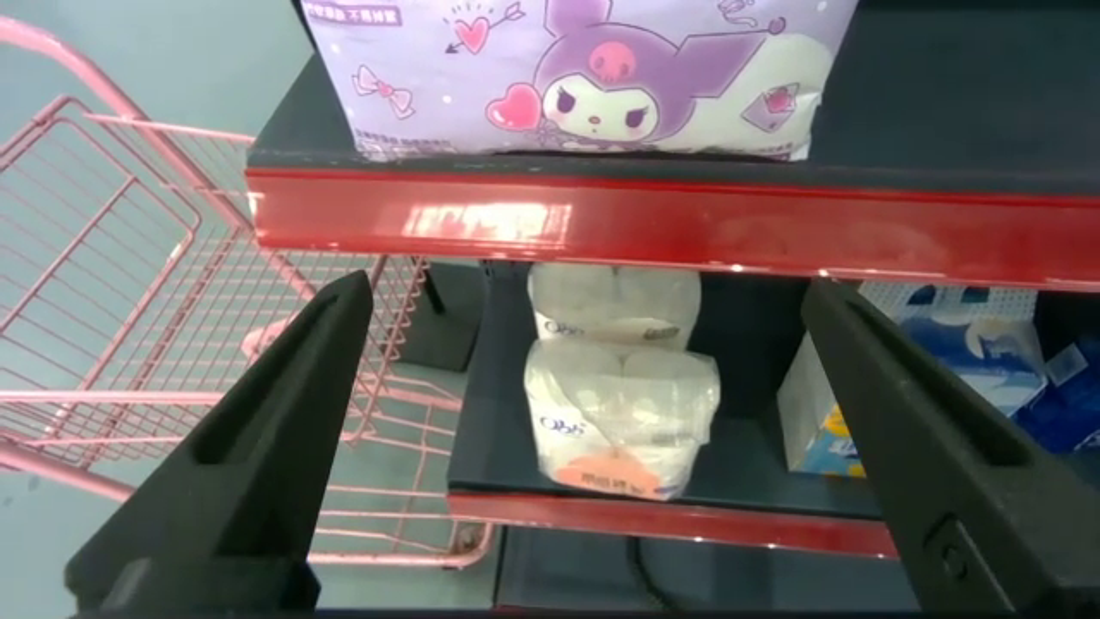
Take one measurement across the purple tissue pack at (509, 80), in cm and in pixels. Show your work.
Actual size ≈ 18.6 cm
Opposite edges: (332, 80), (825, 80)
Apparent size = 825 - 332 = 493 px
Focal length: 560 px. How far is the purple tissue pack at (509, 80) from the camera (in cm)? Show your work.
Distance = focal length · actual size / apparent size = 560 · 18.6 / 493 = 21.1 cm
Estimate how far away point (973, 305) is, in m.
0.431
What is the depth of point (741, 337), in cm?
67.2
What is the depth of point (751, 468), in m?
0.591
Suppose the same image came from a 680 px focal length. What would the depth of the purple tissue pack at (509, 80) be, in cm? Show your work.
Distance = focal length · actual size / apparent size = 680 · 18.6 / 493 = 25.7 cm
